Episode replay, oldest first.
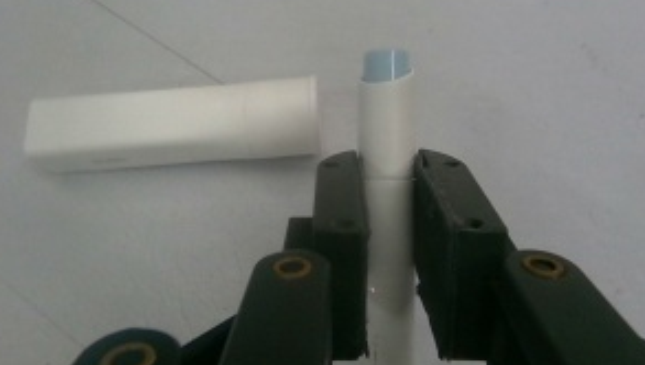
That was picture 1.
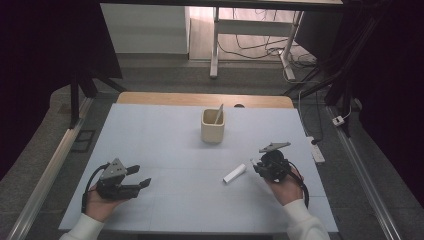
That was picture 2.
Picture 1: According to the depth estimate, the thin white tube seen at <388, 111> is 9.2 cm from the camera.
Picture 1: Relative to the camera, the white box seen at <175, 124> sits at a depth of 14.1 cm.
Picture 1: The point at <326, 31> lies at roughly 17.2 cm from the camera.
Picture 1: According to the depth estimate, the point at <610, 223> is 15.0 cm from the camera.
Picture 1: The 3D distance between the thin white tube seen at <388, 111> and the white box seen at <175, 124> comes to 7.4 cm.
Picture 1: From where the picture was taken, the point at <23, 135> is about 16.6 cm away.
